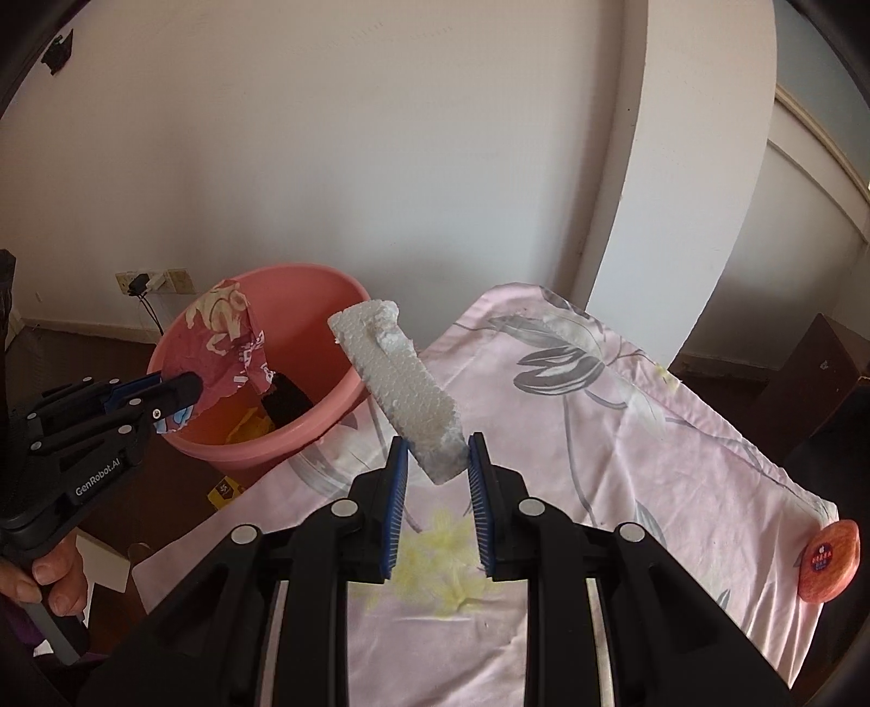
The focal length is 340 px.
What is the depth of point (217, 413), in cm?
32.6
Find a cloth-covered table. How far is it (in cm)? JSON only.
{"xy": [598, 425], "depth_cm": 23.9}
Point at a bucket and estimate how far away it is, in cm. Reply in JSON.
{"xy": [325, 287], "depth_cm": 32.4}
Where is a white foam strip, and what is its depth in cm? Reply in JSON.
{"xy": [402, 386], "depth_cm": 13.6}
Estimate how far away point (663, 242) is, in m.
0.444
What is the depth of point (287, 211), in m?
0.602
